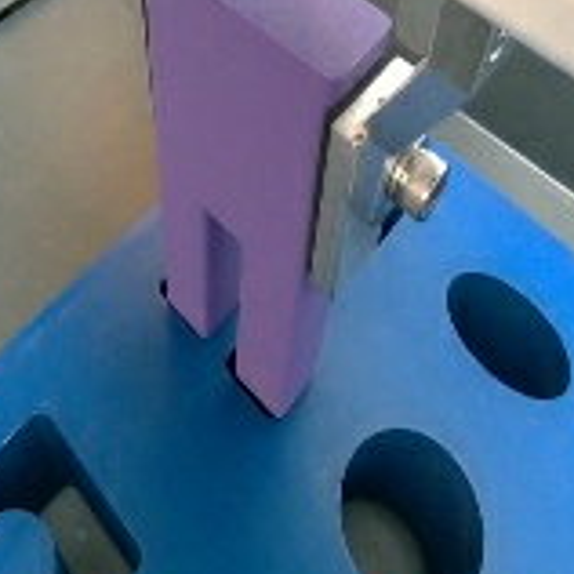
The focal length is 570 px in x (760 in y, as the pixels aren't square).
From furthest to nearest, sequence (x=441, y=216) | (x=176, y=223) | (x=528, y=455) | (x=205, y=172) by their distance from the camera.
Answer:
(x=441, y=216), (x=528, y=455), (x=176, y=223), (x=205, y=172)

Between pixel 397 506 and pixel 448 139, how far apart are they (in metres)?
0.17

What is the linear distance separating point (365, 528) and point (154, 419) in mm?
91

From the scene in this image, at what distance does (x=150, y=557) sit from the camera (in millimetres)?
158

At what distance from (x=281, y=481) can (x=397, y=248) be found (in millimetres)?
83

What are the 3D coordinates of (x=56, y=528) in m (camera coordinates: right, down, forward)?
(-0.086, 0.068, 0.204)

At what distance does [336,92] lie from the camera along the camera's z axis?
10.6cm

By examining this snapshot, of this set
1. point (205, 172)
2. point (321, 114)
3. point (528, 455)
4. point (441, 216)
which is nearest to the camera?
point (321, 114)

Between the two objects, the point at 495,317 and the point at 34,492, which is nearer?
the point at 34,492

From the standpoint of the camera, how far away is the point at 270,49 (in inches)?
4.30

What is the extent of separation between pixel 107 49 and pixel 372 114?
0.26 metres

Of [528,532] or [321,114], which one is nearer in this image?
[321,114]

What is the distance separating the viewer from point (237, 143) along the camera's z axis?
0.13m

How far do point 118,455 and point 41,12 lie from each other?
0.25m

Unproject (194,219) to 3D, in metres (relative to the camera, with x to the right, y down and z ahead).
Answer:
(-0.026, -0.014, 0.159)

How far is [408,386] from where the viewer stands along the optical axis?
19.3cm

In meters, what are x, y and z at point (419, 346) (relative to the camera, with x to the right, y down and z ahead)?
(0.045, 0.015, 0.201)

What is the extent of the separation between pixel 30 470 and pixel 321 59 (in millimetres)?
146

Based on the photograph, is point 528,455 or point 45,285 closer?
point 528,455

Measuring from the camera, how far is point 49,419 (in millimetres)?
172

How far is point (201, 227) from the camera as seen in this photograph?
6.23 inches

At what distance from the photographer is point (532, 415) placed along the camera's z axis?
0.20 metres

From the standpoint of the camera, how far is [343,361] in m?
0.20
